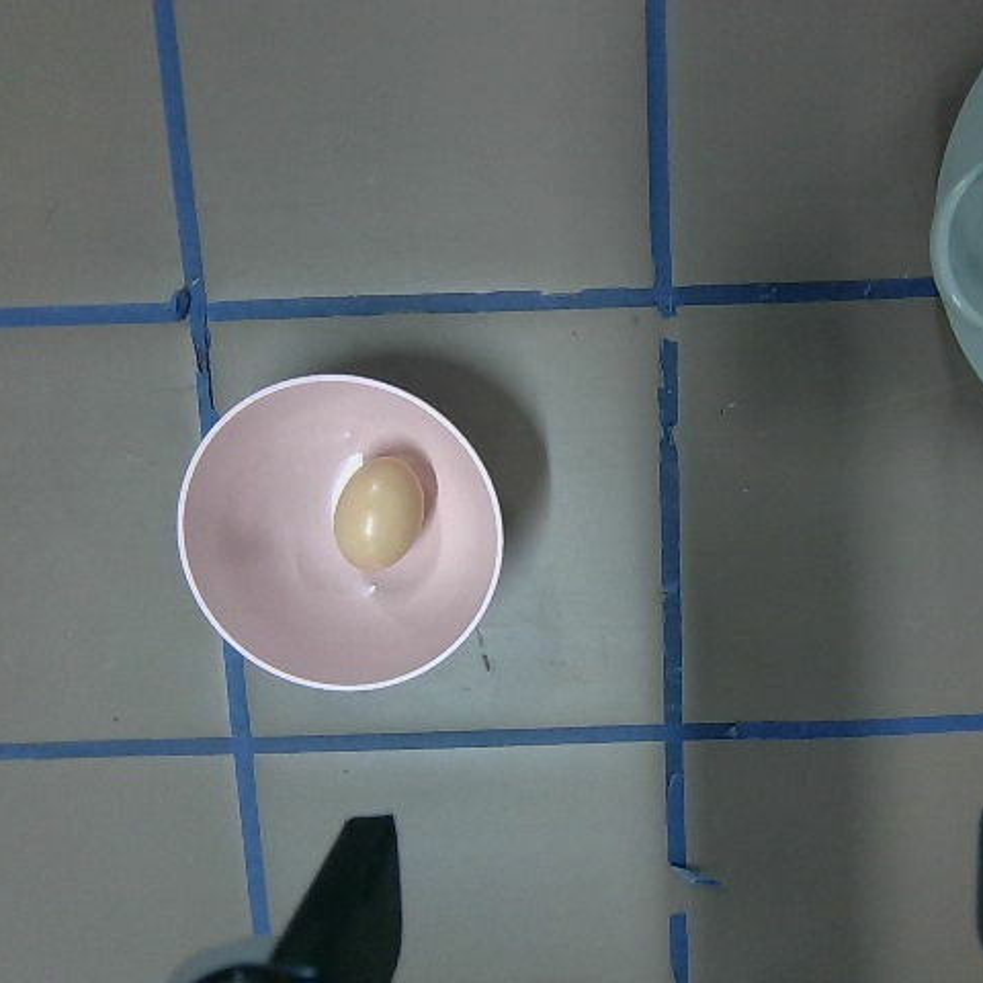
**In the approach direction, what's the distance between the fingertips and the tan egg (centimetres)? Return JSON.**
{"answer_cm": 28.8}

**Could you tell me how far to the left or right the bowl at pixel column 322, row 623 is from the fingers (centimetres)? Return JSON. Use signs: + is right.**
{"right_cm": -15.2}

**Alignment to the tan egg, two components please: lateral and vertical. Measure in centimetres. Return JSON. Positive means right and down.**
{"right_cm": -11.8, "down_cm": -2.4}

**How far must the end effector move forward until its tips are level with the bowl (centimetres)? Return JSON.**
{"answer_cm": 30.0}

